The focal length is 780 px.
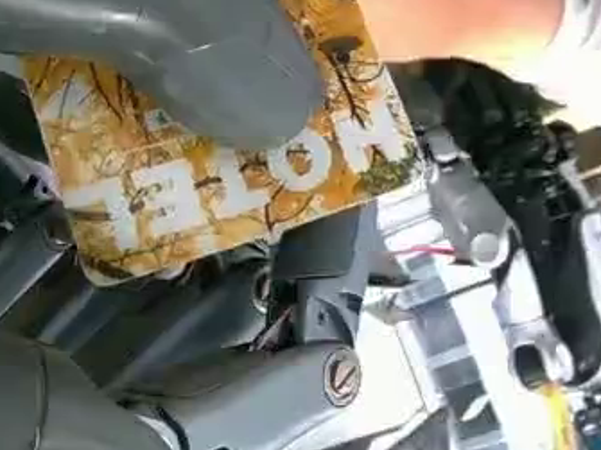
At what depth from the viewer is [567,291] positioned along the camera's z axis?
182.5cm

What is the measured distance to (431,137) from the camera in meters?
1.880

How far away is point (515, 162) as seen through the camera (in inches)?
75.82

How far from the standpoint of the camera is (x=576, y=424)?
1.897 metres

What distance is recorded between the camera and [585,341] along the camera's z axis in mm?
1787
